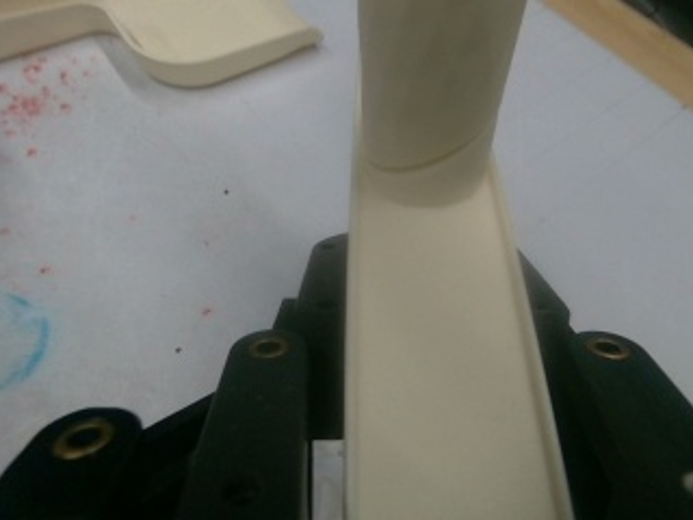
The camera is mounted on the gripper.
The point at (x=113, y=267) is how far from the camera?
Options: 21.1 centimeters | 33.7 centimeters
21.1 centimeters
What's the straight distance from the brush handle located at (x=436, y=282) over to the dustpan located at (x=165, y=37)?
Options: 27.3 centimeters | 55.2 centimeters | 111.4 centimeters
27.3 centimeters
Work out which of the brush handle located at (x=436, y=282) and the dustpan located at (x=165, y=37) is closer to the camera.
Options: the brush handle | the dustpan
the brush handle
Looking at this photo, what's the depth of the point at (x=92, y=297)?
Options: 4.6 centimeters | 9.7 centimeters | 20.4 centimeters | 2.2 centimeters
20.4 centimeters
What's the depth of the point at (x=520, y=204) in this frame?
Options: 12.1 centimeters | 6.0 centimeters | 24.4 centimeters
24.4 centimeters
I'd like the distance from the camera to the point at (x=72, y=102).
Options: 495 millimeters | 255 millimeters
255 millimeters
